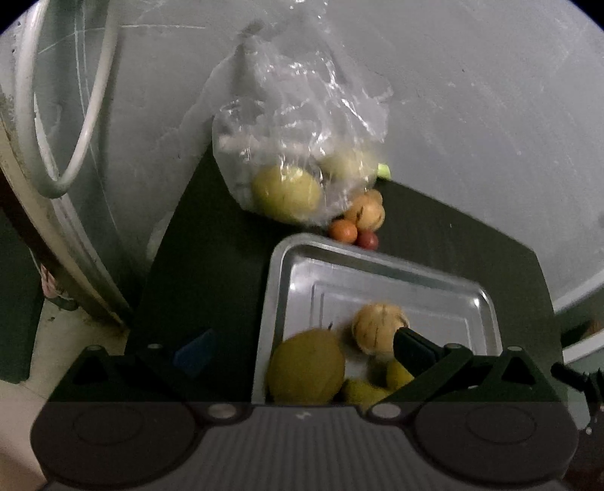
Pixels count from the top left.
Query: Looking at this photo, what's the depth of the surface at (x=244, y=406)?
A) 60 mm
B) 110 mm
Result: A)
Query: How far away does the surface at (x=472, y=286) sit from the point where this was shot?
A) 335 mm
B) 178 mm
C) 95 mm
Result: A)
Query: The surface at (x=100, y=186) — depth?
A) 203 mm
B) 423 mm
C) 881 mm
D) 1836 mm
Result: B)
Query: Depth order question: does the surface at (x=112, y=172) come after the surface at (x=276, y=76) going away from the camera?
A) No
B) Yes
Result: B)
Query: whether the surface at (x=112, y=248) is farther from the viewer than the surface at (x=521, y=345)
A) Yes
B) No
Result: A)
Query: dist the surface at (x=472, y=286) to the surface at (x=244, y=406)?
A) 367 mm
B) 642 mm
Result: A)
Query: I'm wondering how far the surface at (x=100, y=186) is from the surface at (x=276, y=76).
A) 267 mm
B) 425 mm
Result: B)
